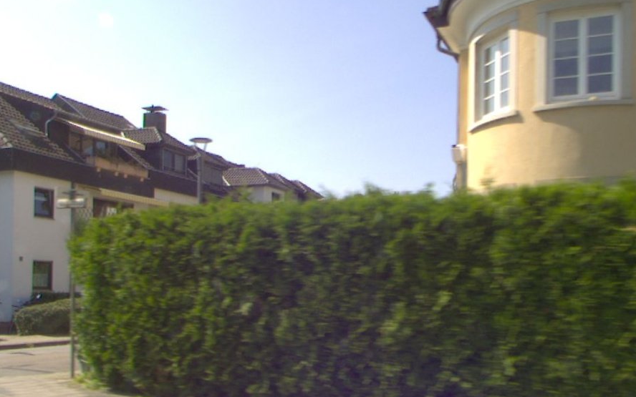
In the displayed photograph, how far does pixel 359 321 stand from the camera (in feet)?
24.9

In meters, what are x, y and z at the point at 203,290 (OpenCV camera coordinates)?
(-1.40, 1.09, 8.58)

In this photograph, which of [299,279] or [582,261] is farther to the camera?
[299,279]

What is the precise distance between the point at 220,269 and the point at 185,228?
79 centimetres

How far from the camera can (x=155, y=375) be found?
9112mm

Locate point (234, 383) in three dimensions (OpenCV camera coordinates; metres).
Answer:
(-1.02, 2.18, 8.44)

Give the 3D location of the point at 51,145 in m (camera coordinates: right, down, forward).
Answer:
(-11.14, -2.09, 29.90)

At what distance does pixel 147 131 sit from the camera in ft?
123

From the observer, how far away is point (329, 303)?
7739 mm

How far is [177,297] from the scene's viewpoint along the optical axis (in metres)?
8.90

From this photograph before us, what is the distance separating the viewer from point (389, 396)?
23.9ft

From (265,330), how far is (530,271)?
3123mm

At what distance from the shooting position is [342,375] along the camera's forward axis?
24.8ft

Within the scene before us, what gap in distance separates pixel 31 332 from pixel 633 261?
1876cm

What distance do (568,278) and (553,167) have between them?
6508 mm

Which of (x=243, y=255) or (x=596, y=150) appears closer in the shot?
(x=243, y=255)

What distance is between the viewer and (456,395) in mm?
7216

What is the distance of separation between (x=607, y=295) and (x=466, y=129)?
9630 millimetres

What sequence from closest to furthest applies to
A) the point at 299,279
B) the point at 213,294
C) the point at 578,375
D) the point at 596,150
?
1. the point at 578,375
2. the point at 299,279
3. the point at 213,294
4. the point at 596,150

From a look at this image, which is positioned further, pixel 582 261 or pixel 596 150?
pixel 596 150

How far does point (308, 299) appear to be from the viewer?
787 centimetres

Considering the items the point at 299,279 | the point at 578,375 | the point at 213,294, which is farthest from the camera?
the point at 213,294

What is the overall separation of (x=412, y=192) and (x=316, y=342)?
1.96m
